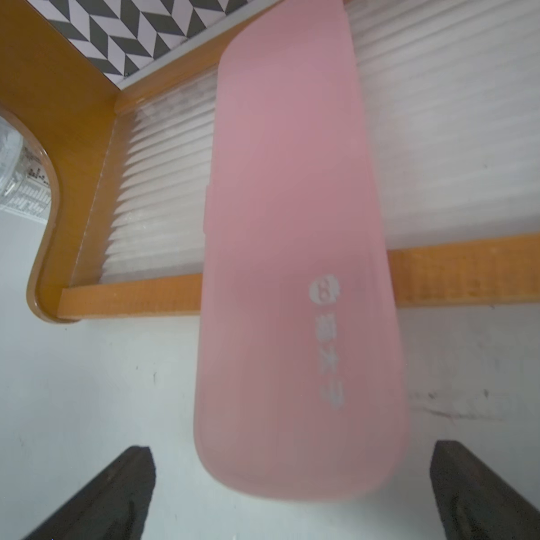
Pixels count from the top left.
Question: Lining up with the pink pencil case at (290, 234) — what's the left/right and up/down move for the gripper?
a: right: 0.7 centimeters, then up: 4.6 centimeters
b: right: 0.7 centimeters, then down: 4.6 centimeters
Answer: a

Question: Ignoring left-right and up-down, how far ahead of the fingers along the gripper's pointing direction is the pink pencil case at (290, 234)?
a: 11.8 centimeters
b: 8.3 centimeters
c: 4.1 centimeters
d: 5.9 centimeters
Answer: d

